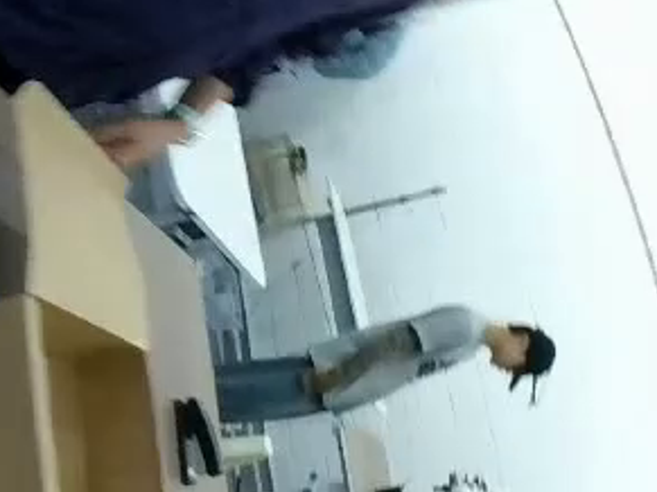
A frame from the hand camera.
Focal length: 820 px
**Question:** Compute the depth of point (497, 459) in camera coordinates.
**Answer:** Roughly 163.6in from the viewpoint.

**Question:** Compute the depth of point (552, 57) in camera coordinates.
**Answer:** Roughly 191.8in from the viewpoint.

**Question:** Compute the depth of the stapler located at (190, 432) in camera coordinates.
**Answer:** Roughly 43.1in from the viewpoint.

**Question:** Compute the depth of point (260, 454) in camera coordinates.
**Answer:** Roughly 67.4in from the viewpoint.

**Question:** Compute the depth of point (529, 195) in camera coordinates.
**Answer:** Roughly 182.1in from the viewpoint.

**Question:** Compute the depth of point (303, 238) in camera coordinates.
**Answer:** Roughly 180.3in from the viewpoint.

